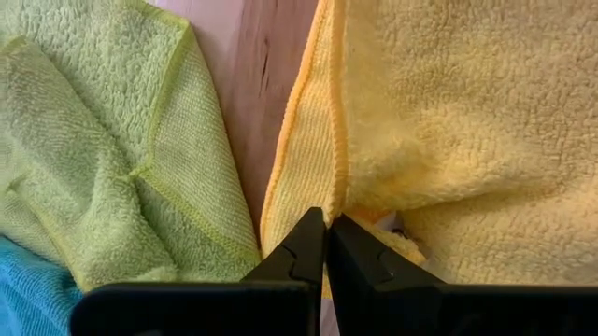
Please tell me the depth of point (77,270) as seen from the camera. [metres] 0.145
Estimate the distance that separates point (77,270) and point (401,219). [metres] 0.153
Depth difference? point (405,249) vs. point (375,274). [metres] 0.047
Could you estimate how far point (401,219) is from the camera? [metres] 0.118
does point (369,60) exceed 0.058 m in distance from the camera yes
